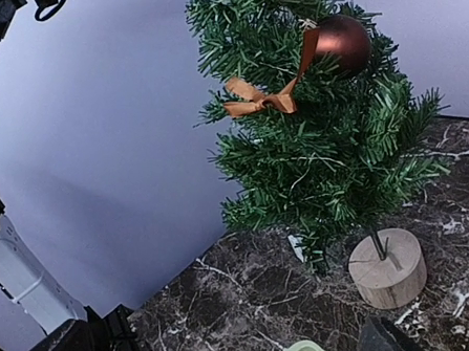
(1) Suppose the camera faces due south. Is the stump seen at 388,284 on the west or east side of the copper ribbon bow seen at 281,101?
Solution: west
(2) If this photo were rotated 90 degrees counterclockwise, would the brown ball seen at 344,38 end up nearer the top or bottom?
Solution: top
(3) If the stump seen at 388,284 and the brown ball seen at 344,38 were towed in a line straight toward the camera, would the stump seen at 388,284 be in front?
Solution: no
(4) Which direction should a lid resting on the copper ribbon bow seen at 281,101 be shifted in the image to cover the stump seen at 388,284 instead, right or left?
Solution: right
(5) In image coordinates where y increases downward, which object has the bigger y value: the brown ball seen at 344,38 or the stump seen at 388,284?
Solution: the stump
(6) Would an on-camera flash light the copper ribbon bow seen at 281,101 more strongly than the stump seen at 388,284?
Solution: yes
